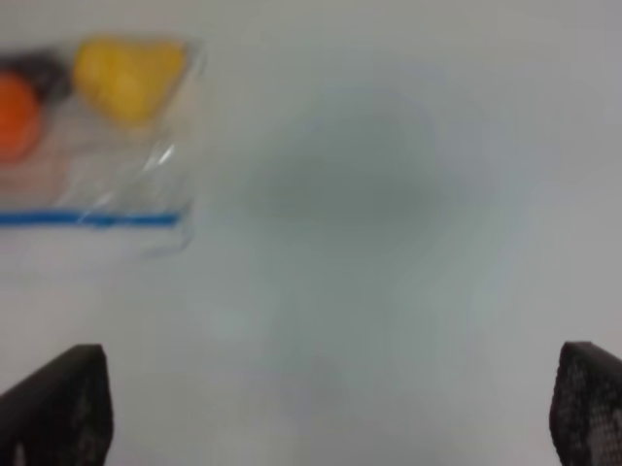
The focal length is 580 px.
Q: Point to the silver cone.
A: I don't see the silver cone anywhere in the frame.
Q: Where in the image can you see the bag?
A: x=92, y=146
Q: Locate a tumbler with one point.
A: No tumbler in view, so I can't say.
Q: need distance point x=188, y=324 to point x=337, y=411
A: 11.9 cm
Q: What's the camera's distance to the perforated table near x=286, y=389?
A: I can't see the perforated table here.
